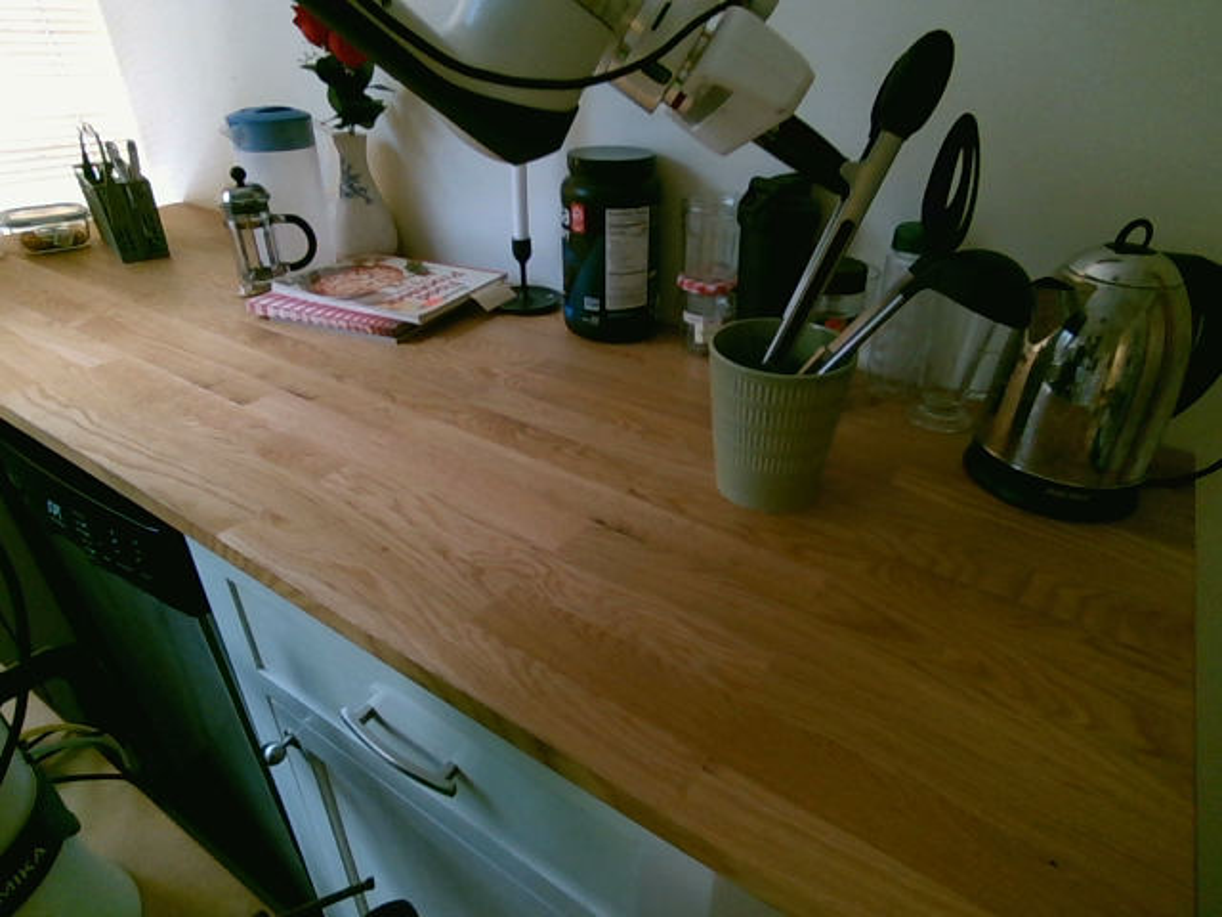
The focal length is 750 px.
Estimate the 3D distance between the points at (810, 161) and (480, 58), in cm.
27.2
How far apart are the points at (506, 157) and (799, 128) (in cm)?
23.5
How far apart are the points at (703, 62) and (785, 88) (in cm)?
5.8
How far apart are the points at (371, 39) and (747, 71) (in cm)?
23.9
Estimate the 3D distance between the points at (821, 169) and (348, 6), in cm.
36.6
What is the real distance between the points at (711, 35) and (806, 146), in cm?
12.8
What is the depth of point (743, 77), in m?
0.497
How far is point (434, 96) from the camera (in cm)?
45.9
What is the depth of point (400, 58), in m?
0.432
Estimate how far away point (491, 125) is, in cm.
47.9
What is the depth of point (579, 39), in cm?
46.9
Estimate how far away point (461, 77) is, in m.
0.459
